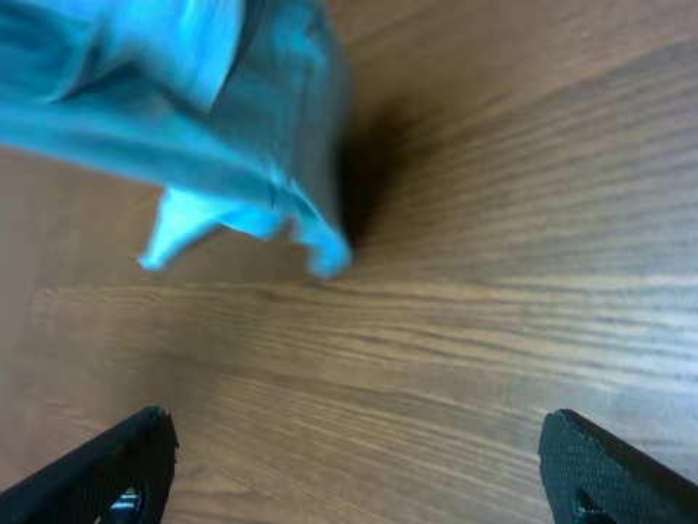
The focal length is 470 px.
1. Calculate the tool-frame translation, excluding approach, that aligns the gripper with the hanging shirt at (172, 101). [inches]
3.4 in to the left; 1.9 in up
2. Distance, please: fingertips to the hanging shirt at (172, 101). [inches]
approximately 7.2 in
